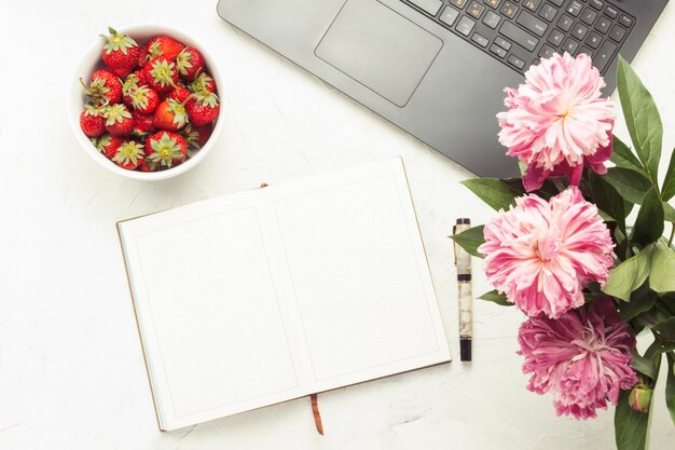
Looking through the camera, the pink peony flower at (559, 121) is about 32.0 inches away.
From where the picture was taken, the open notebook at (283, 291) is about 43.7 inches away.
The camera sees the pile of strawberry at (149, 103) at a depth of 40.9 inches.
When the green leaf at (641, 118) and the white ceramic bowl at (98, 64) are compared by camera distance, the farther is the white ceramic bowl.
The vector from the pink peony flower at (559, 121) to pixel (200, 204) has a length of 17.2 inches.
